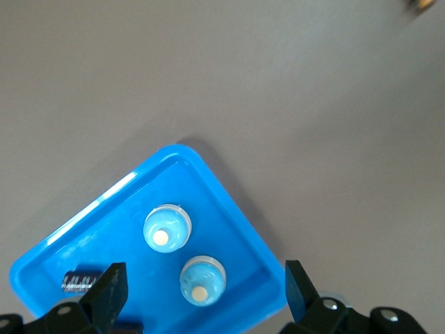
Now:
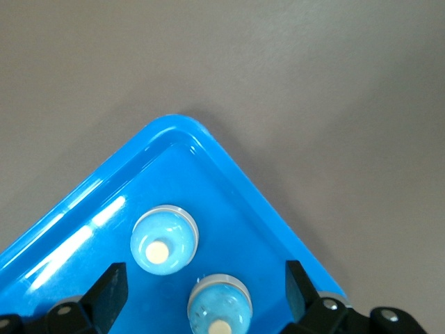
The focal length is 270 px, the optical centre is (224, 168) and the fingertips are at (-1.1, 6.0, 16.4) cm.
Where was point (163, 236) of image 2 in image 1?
[165, 227]
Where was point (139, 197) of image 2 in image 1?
[151, 197]
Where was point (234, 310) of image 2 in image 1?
[211, 281]
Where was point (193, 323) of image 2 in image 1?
[182, 286]
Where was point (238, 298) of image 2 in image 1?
[215, 273]
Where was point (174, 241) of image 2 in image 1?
[173, 230]
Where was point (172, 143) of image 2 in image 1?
[177, 161]
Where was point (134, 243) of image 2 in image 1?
[145, 229]
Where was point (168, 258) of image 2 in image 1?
[168, 242]
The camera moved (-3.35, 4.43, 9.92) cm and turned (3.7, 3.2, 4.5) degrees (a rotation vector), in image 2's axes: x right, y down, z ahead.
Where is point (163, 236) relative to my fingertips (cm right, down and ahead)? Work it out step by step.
Match in image 1: (165, 227)
Lens distortion: small
With the camera's turn undone = (165, 227) rotated by (-3.7, -3.2, -4.5) degrees = (154, 252)
Shift in y = 252 - 236 = 16 px
Pixels from centre = 252 - 168 = 84 px
Depth = (focal length * move down - pixels from centre * move ahead) / shift = (270 * 4.43 - 84 * 9.92) / 16 = (1196.1 - 833.28) / 16 = 362.82 / 16 = 22.7 cm
Right of the camera = (x - centre x) * depth / focal length = (163 - 224) * 22.7 / 270 = -5.1 cm
Down from the camera = (y - centre y) * depth / focal length = (236 - 168) * 22.7 / 270 = 5.7 cm
Offset = (right, down, depth) - fingertips = (-5.1, 5.7, 22.7) - (-1.1, 6.0, 16.4) = (-4.0, -0.3, 6.3) cm
Would closing now pinch that exact spot? no
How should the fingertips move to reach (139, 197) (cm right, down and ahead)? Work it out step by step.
Match in image 1: (151, 197)
Lens distortion: small
With the camera's turn undone = (151, 197) rotated by (-3.7, -3.2, -4.5) degrees = (137, 222)
Shift in y = 222 - 197 = 25 px
Pixels from centre = 222 - 168 = 54 px
Depth = (focal length * move down - pixels from centre * move ahead) / shift = (270 * 4.43 - 54 * 9.92) / 25 = (1196.1 - 535.68) / 25 = 660.42 / 25 = 26.4 cm
Right of the camera = (x - centre x) * depth / focal length = (139 - 224) * 26.4 / 270 = -8.3 cm
Down from the camera = (y - centre y) * depth / focal length = (197 - 168) * 26.4 / 270 = 2.8 cm
Offset = (right, down, depth) - fingertips = (-8.3, 2.8, 26.4) - (-1.1, 6.0, 16.4) = (-7.2, -3.2, 10.0) cm
Would closing now pinch that exact spot? no
